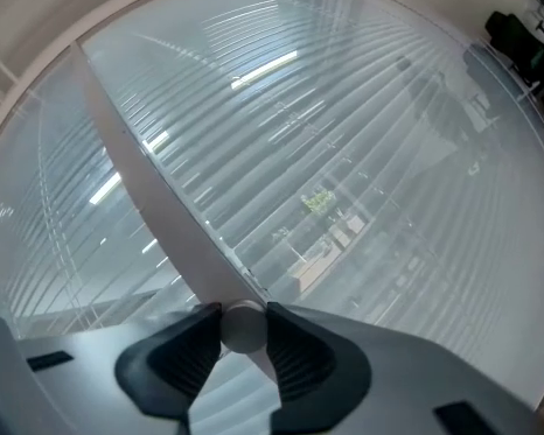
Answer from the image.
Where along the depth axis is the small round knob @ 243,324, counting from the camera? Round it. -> approx. 0.10m
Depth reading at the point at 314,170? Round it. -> approx. 0.16m
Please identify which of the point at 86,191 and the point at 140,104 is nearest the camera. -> the point at 86,191
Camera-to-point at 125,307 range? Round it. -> approx. 0.13m
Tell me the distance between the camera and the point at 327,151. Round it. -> approx. 0.17m
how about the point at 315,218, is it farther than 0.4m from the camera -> no
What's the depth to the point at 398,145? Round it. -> approx. 0.19m
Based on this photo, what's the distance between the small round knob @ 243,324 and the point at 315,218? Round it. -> approx. 0.10m
